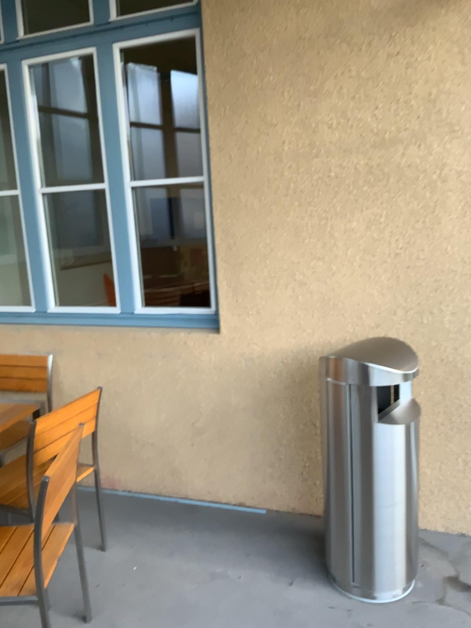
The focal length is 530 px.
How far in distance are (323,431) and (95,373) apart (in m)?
1.47

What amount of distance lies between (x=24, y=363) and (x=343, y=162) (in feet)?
7.32

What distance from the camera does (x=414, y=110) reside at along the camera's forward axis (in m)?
2.33

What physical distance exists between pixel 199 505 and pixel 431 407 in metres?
1.40

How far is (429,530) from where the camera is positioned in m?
2.63

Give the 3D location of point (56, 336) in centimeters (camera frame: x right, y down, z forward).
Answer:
(-108, 18, 320)

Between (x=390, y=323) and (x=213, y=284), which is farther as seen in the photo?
(x=213, y=284)

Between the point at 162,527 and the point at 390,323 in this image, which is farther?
the point at 162,527

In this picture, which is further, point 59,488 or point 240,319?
point 240,319

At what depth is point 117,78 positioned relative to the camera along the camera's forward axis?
2953 mm

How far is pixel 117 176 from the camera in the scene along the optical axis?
3023 mm

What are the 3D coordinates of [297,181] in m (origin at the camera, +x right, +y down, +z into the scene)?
(0.30, -0.61, 2.55)

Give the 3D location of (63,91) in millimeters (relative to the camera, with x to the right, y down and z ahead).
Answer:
(-1457, -1846, 4492)

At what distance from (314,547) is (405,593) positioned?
476mm

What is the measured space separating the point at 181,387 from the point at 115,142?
56.7 inches

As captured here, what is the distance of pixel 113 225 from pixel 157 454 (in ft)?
4.48

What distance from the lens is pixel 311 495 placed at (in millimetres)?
2826

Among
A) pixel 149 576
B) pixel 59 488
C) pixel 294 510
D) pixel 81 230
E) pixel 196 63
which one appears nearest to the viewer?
pixel 59 488

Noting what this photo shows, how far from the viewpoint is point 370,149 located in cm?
242

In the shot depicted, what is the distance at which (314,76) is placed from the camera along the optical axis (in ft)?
7.99

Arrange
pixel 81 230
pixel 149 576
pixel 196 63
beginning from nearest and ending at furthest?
1. pixel 149 576
2. pixel 196 63
3. pixel 81 230

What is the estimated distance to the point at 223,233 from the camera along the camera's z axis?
274 cm

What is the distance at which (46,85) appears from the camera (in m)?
4.44
